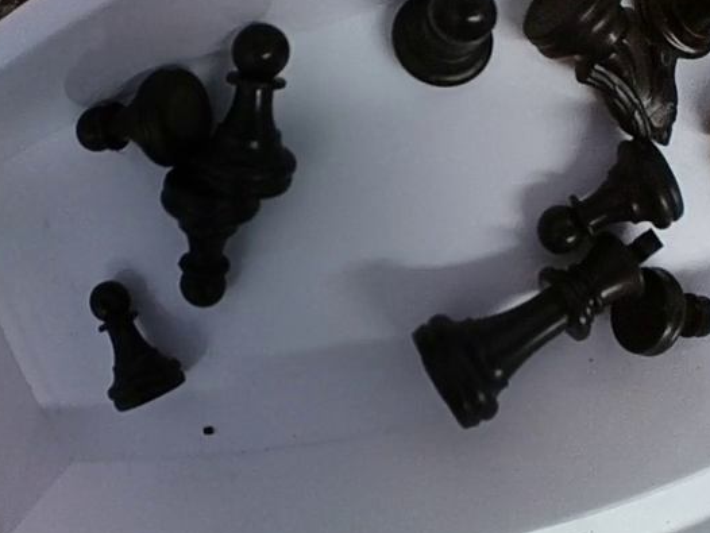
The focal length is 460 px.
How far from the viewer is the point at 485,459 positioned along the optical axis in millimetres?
76

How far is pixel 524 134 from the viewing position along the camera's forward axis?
0.071 metres

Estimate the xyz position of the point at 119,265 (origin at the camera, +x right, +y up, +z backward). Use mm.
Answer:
(-45, 0, -82)

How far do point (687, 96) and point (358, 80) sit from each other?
0.201 ft

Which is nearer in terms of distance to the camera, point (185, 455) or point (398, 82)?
point (398, 82)

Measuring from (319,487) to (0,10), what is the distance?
123mm

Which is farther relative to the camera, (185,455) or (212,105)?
(185,455)

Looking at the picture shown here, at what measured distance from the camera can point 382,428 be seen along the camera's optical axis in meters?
0.089

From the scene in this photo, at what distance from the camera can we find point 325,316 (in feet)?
0.272

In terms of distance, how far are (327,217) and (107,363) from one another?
0.058m

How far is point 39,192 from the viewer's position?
7.8cm

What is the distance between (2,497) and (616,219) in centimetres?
13.7

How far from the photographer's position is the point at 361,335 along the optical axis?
84 mm

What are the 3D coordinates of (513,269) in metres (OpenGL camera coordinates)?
(0.028, 0.000, -0.079)

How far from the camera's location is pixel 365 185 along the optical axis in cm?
7.5

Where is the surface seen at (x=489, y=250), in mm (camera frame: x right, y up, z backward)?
(23, 3, -78)

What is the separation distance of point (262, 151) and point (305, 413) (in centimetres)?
5.2

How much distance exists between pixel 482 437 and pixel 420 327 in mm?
27

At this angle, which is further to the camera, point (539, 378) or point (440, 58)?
point (539, 378)

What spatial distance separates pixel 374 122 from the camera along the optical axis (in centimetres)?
7.2

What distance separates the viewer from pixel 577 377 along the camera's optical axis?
3.30 inches
